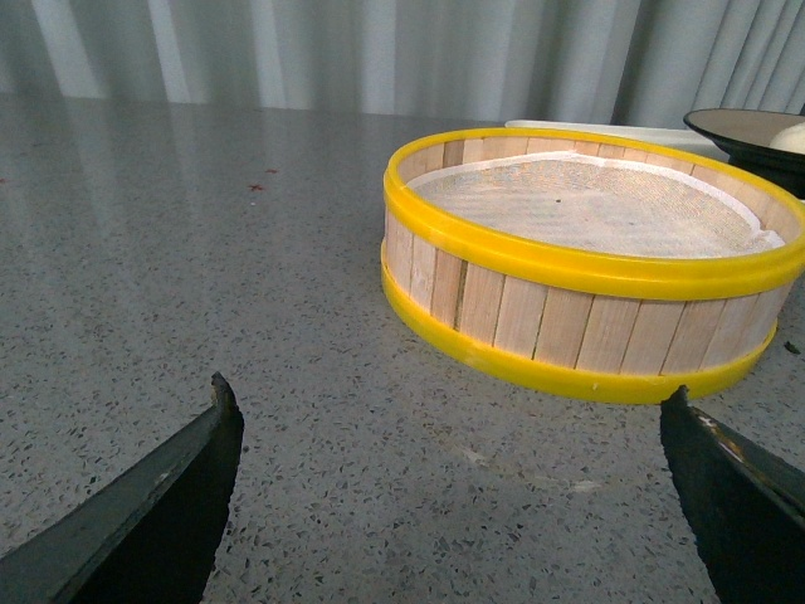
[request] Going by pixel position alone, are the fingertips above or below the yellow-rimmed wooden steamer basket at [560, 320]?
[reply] below
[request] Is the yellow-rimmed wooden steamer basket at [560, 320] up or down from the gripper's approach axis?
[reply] down
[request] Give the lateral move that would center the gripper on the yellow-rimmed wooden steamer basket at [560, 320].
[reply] right: 5.5 centimetres
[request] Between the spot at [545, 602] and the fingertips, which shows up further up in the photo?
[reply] the fingertips
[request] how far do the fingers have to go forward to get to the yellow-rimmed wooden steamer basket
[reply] 9.5 centimetres
